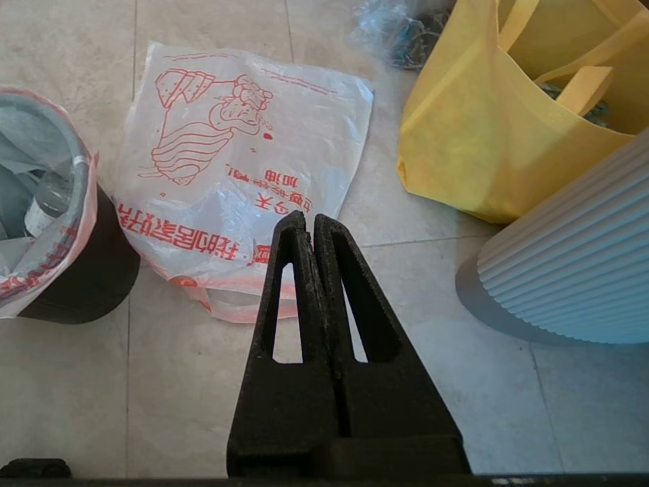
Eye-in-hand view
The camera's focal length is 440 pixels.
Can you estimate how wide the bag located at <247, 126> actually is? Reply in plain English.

For the bag located at <247, 126>, the width is 35.5 cm.

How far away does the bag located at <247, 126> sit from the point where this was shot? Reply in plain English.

In camera coordinates, the bag located at <247, 126> has a depth of 63.6 cm.

